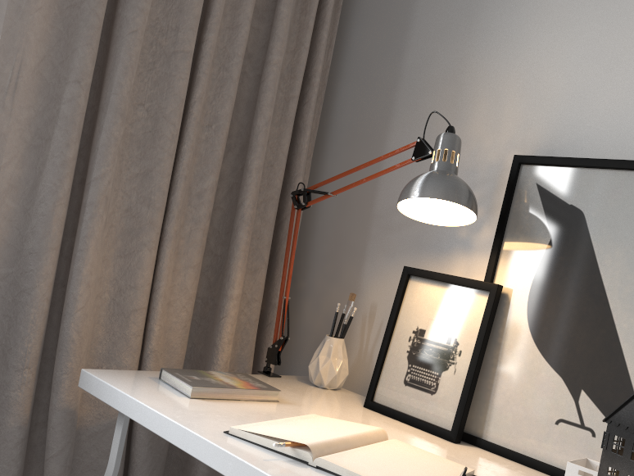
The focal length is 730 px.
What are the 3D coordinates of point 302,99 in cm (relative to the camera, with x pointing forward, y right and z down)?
(201, -4, -38)

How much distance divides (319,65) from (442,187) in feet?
2.40

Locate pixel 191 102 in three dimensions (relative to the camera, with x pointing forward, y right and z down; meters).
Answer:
(1.76, -0.30, -0.33)

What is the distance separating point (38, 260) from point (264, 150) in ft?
2.01

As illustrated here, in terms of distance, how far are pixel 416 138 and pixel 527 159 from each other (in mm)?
374

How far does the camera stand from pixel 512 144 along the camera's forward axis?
162 centimetres

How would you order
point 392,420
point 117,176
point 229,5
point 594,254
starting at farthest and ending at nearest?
point 229,5, point 117,176, point 392,420, point 594,254

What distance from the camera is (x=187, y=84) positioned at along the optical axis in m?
1.74

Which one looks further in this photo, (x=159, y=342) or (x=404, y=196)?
(x=159, y=342)

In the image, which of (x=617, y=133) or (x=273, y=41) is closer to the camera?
(x=617, y=133)

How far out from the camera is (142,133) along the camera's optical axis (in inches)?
67.1

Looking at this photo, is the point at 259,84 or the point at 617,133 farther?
the point at 259,84

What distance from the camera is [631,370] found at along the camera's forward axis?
1.28 m

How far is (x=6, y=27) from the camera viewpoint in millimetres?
1504

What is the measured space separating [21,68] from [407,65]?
0.93 m

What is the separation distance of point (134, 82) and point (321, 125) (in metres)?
0.60

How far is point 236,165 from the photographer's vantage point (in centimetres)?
193

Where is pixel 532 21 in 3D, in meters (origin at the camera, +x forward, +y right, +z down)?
(1.64, 0.49, -0.49)

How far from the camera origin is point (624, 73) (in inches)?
57.3

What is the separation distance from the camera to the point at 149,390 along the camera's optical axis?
1.41 m

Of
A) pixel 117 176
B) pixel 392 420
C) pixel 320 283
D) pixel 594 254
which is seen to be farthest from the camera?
pixel 320 283

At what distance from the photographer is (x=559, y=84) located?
156 cm

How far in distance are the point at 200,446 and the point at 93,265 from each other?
60 centimetres
